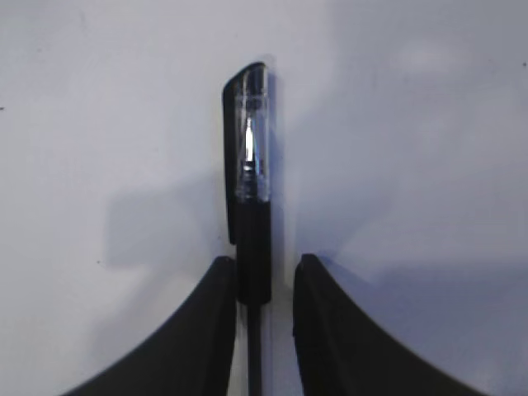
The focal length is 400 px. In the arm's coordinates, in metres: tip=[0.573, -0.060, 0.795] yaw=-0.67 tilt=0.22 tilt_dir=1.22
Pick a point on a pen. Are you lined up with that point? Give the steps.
Pen: pixel (251, 190)
Spot straight below the gripper: (261, 267)
Error right in the image ~ -0.004 m
Error up in the image ~ 0.024 m
Image right, in the arm's axes = (cos(yaw), sin(yaw)) = (cos(-0.67), sin(-0.67)) = (0.784, -0.621)
Image up, in the arm's axes = (-sin(yaw), cos(yaw)) = (0.621, 0.784)
Move = error right * image right + error up * image up = -0.004 * (0.784, -0.621) + 0.024 * (0.621, 0.784) = (0.012, 0.021) m
Target = tip + move = (0.573, -0.060) + (0.012, 0.021) = (0.585, -0.039) m
Distance to move = sqrt(0.012**2 + 0.021**2) = 0.024 m
Lined up (within 0.02 m)? 0.024 >= 0.02, so no
